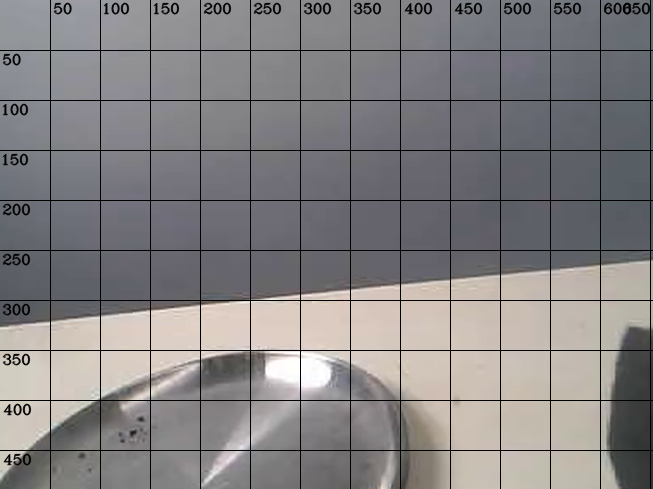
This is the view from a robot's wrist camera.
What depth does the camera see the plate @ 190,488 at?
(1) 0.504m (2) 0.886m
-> 1
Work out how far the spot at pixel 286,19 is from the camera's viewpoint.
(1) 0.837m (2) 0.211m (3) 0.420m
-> 1
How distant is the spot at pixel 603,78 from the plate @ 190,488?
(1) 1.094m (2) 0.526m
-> 2
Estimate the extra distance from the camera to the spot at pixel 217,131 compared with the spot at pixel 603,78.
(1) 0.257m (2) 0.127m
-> 2
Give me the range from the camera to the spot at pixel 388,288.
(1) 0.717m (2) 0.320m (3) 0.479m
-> 1
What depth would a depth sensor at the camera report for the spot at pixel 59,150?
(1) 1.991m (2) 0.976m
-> 2
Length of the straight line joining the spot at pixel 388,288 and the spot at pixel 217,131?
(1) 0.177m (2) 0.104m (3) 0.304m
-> 3
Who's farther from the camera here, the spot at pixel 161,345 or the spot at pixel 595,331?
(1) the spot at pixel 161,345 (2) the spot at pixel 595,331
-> 1
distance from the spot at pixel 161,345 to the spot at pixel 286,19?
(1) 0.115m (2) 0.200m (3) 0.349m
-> 3
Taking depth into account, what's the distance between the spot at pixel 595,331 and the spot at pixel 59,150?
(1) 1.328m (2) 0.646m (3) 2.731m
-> 2
